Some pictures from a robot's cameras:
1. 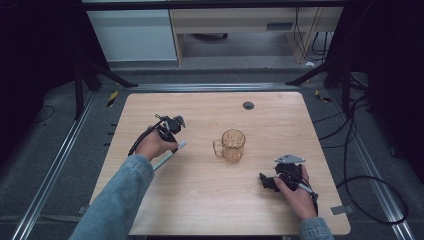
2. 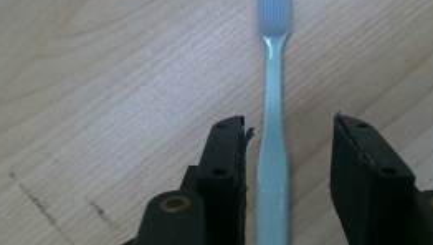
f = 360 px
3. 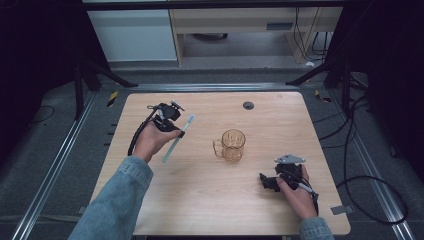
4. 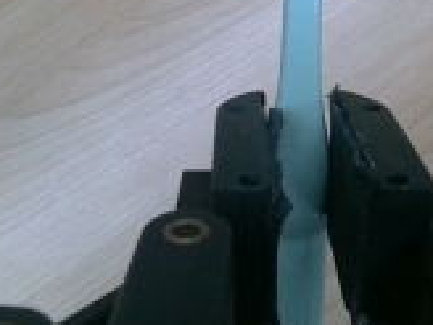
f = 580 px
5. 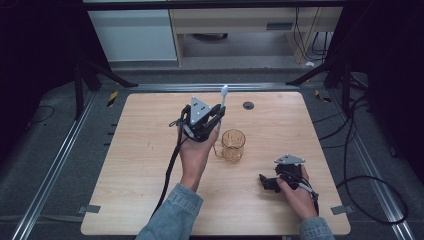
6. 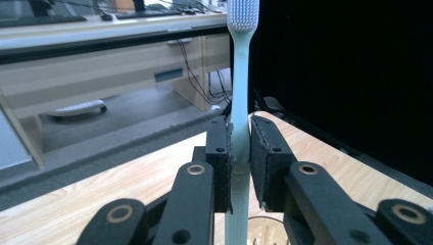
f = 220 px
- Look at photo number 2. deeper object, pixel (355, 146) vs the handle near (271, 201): The handle near (271, 201)
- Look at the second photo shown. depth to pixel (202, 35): 14.1 cm
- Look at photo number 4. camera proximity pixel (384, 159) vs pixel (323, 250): Pixel (384, 159)
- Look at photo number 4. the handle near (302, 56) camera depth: 9.5 cm
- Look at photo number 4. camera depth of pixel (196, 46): 22.4 cm
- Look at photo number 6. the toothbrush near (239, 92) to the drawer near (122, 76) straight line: 153.5 cm
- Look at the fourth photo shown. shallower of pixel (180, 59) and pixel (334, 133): Pixel (334, 133)
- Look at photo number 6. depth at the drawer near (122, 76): 146.8 cm
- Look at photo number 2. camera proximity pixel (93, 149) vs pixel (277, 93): Pixel (277, 93)
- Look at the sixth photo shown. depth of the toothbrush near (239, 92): 9.8 cm
